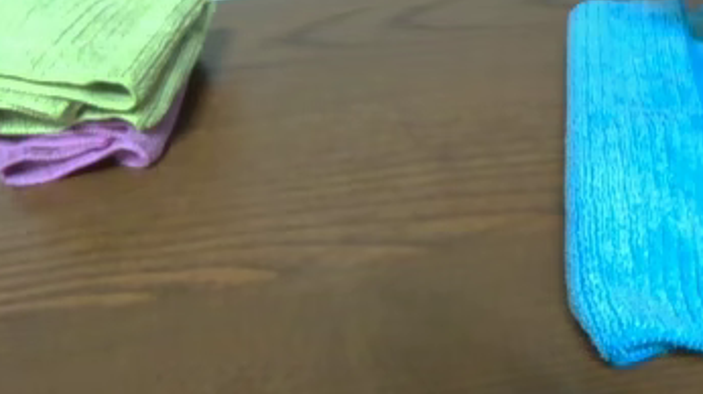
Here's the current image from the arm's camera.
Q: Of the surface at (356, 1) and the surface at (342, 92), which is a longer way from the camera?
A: The surface at (356, 1)
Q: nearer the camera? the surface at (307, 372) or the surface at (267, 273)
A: The surface at (307, 372)
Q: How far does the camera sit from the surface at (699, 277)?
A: Approximately 10.5 in
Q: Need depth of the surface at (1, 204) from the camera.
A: Approximately 16.5 in
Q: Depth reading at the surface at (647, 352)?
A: Approximately 9.9 in
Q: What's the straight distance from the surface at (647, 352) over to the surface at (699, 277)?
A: Approximately 1.7 in
